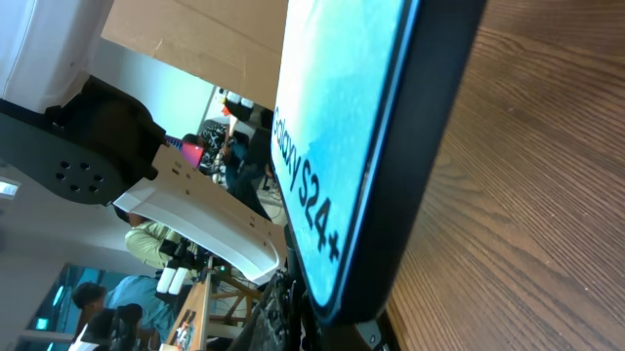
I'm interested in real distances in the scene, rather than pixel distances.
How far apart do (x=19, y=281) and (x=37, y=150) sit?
162.79 inches

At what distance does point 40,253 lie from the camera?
329.6 cm

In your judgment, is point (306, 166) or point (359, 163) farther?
point (306, 166)

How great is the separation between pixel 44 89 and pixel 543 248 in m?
0.413

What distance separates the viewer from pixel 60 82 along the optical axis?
0.218m

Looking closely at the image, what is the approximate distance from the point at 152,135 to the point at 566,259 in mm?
377

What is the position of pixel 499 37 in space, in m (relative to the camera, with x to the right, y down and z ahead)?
(0.240, -0.173, 0.396)

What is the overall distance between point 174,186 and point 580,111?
37.9cm

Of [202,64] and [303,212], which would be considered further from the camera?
[202,64]

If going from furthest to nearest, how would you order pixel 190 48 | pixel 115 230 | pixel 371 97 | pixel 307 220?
pixel 115 230 → pixel 190 48 → pixel 307 220 → pixel 371 97

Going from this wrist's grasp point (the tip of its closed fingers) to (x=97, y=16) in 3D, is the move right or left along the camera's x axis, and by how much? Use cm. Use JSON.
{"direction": "left", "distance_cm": 14.1}

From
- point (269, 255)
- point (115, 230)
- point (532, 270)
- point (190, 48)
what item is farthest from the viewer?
point (115, 230)

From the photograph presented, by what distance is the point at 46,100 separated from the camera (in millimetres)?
221

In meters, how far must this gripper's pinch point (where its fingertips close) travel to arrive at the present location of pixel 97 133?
0.232

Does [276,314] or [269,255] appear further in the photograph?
[269,255]

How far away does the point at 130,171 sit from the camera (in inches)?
10.28

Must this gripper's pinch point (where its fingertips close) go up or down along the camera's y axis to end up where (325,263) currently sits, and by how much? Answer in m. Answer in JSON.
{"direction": "up", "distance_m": 0.022}

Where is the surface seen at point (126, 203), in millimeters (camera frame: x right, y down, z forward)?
(-162, 26, 278)

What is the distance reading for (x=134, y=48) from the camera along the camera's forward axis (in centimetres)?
73.0

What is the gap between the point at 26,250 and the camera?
325.5cm

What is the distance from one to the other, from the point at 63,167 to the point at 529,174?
0.412 meters

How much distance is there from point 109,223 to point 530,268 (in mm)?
3970

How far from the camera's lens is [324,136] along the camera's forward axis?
53 mm

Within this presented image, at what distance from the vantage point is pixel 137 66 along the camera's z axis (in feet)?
9.437

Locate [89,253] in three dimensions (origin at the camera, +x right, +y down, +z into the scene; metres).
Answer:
(-2.397, 0.871, 3.418)

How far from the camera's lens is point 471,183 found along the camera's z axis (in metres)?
0.366

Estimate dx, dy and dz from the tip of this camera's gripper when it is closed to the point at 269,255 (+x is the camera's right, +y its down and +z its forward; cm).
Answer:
(-4.7, 6.0, 27.0)
